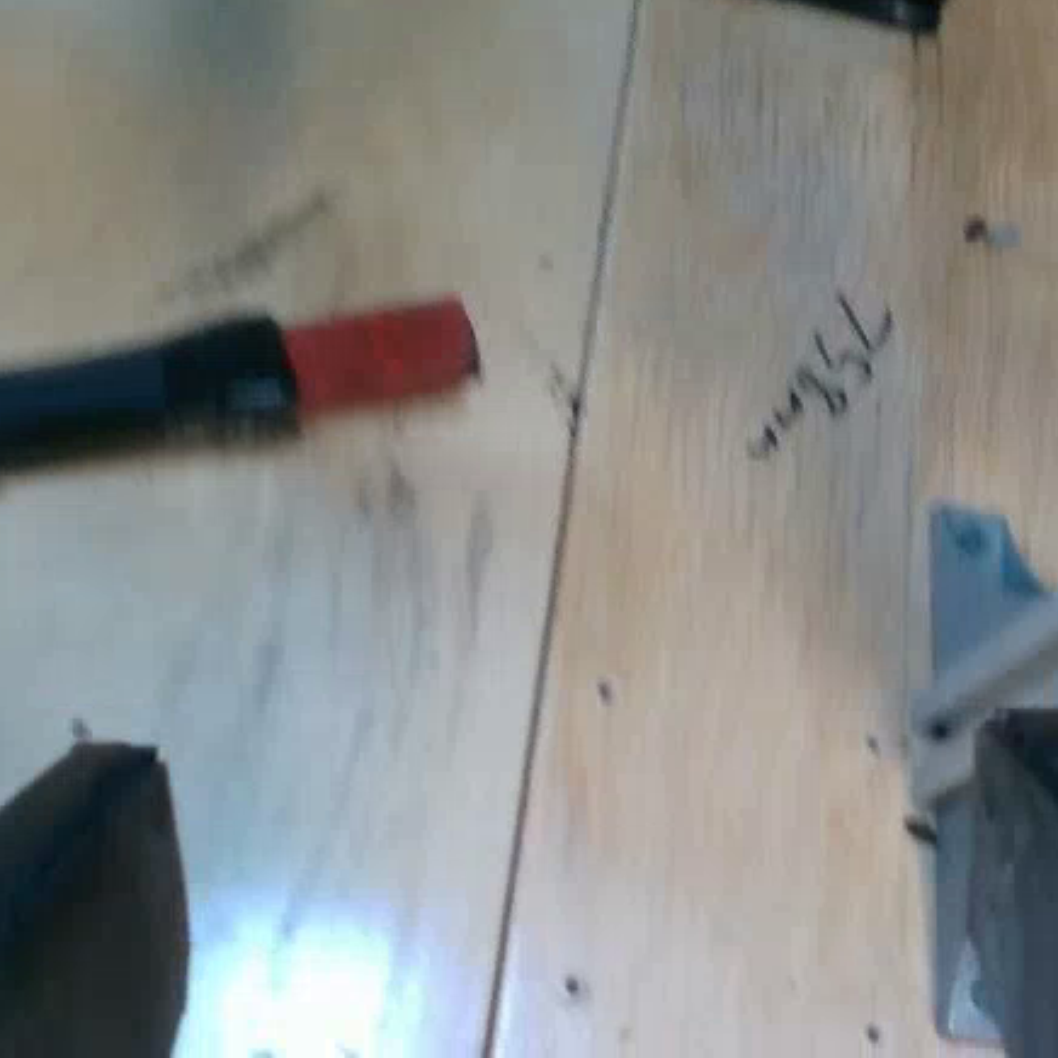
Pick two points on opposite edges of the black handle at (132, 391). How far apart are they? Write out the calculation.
Actual size ≈ 2.2 cm
Edges: (127, 350), (140, 443)
Size in the image = √((140 - 127)² + (443 - 350)²) = 94 px
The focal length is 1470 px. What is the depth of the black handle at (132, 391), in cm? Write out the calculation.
Distance from the camera = focal length · actual size / size in the image = 1470 · 2.2 / 94 = 34.4 cm
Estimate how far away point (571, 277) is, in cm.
41.3
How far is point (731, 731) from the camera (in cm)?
36.0
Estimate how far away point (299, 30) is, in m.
0.433
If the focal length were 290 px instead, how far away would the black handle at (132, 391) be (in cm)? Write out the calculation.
Distance from the camera = focal length · actual size / size in the image = 290 · 2.2 / 94 = 6.8 cm
